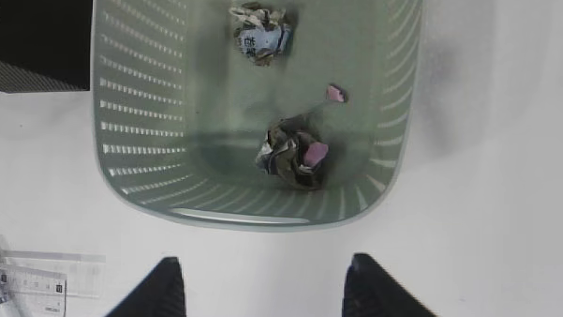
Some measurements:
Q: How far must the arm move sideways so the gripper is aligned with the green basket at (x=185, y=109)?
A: My estimate is 47 millimetres left.
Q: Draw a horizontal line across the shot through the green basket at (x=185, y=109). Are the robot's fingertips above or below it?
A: The robot's fingertips appear below the green basket at (x=185, y=109) in the shot.
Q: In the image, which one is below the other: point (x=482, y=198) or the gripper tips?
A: The gripper tips appear below point (x=482, y=198) in the image.
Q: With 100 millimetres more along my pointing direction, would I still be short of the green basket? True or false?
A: true
